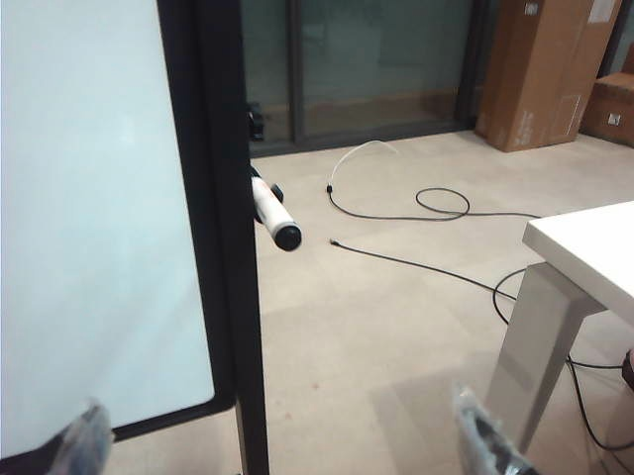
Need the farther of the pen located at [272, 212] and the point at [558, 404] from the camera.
The point at [558, 404], it's more distant.

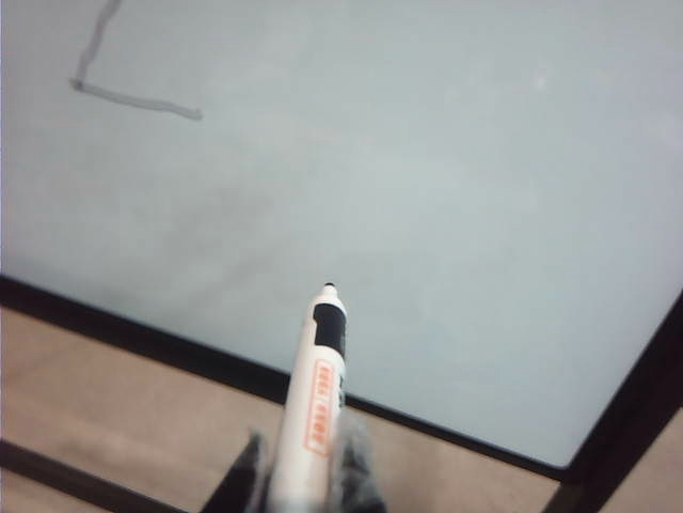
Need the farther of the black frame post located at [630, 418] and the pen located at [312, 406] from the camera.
The black frame post, it's more distant.

